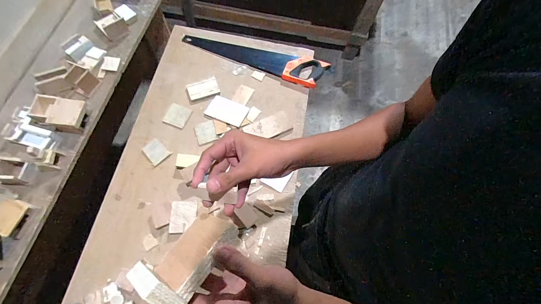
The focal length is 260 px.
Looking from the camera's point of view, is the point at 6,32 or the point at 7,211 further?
the point at 6,32

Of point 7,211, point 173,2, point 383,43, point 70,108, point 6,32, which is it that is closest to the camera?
point 7,211

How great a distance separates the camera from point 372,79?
182.0 centimetres

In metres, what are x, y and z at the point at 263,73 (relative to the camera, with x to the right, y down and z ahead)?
(-0.025, -0.271, 0.884)

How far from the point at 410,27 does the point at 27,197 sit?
237.4cm

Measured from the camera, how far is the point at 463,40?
11.21 inches

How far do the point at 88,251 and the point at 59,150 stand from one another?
0.965 ft

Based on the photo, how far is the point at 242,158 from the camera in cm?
32.9

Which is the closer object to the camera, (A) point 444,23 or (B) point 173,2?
(B) point 173,2

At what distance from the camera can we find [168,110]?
2.661 feet

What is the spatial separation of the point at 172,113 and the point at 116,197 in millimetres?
291

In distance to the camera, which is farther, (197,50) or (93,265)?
(197,50)

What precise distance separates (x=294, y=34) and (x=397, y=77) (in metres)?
0.788

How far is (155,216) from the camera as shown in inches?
27.39

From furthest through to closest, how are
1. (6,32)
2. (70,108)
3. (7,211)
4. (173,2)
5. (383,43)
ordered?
(383,43), (173,2), (6,32), (70,108), (7,211)

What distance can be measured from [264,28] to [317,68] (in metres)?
1.125

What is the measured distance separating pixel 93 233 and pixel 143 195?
148 millimetres

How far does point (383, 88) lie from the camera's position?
5.823 feet

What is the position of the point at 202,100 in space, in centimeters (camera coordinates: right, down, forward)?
(-22.0, -16.8, 83.0)

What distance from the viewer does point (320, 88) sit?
1765 millimetres

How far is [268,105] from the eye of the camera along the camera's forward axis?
842 millimetres

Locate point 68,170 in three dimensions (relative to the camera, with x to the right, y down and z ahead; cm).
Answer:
(-56.6, 5.2, 71.8)

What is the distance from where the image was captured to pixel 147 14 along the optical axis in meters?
0.926
